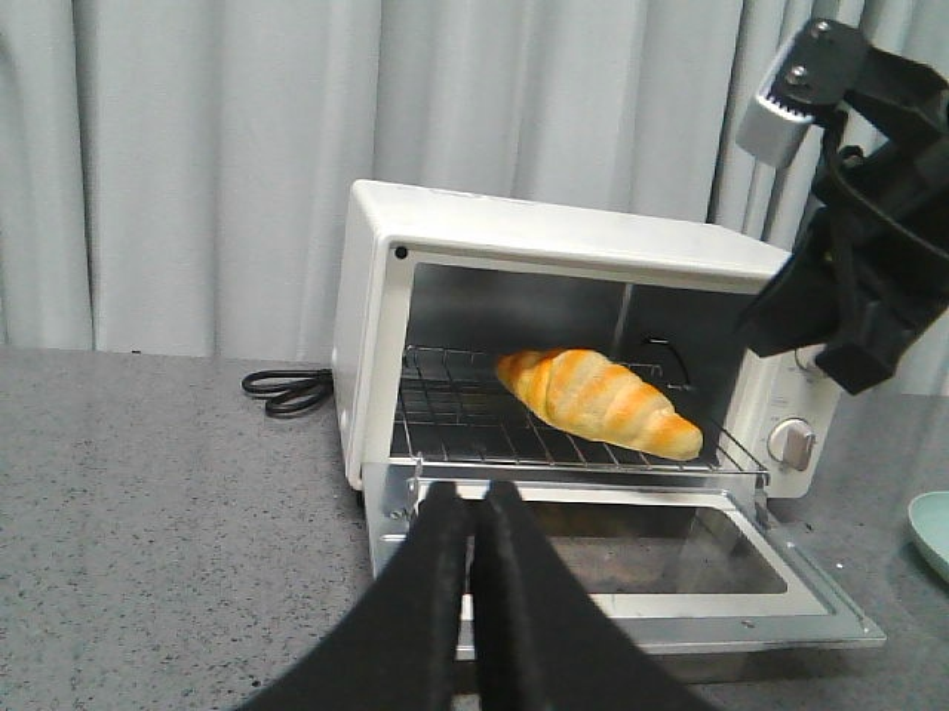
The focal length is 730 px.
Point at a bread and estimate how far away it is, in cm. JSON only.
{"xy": [582, 393], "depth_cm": 49.0}
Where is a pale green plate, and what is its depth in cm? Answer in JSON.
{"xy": [927, 504], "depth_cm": 61.9}
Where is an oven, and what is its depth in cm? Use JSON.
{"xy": [460, 280], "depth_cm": 70.3}
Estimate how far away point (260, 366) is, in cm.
71.1
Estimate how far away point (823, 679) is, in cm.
42.1
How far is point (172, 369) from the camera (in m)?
0.675
